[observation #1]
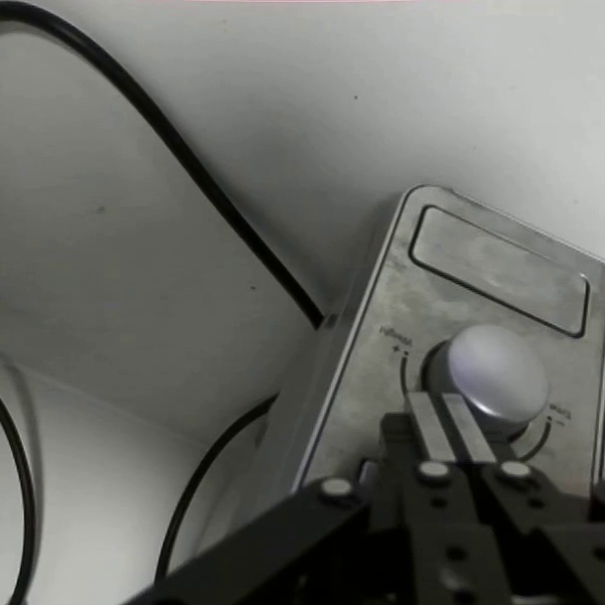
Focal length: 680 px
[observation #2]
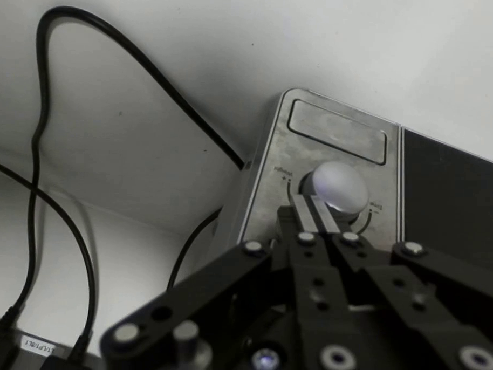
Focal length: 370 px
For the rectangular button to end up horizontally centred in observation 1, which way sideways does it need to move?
left

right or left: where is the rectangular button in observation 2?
right

